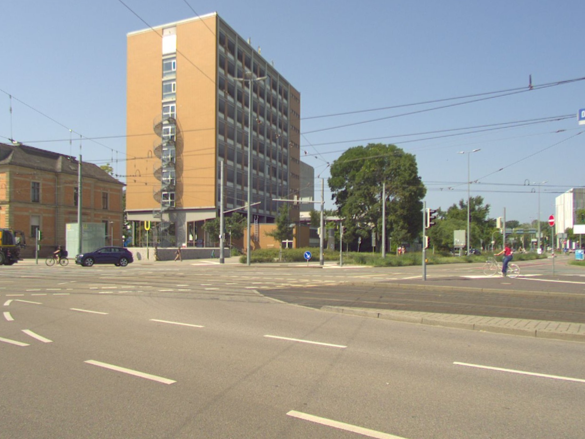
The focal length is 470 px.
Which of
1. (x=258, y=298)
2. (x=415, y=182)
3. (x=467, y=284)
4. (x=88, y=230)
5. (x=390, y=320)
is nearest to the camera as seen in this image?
(x=390, y=320)

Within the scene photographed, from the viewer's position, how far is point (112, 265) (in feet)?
119

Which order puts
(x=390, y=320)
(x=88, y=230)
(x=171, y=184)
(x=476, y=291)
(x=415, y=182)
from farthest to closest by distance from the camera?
(x=415, y=182) → (x=171, y=184) → (x=88, y=230) → (x=476, y=291) → (x=390, y=320)

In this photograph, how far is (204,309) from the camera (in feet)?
38.6

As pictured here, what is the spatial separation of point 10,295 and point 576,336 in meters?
15.1

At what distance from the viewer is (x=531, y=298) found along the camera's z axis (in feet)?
52.5

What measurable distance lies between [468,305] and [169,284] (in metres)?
12.3

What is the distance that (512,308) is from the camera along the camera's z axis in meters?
12.9

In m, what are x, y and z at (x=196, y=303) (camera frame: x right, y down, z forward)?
(-2.68, 2.29, 12.76)

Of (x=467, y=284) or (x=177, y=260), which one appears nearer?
(x=467, y=284)

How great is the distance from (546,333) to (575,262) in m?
37.1

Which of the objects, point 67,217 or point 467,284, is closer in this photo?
point 467,284

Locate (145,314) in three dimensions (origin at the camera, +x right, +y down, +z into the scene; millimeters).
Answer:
(-3376, 2126, 10350)

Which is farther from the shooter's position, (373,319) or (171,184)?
(171,184)

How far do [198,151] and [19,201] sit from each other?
2953 cm

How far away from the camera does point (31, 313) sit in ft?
33.1

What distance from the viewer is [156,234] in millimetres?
73327

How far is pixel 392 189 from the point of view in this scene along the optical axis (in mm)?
79853

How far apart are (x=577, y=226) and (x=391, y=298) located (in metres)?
37.1

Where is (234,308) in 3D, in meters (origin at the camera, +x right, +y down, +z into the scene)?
(-1.51, 2.24, 11.96)

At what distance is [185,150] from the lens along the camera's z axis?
249 feet

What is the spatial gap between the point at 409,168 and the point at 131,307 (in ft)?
240

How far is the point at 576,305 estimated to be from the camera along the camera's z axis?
1401cm
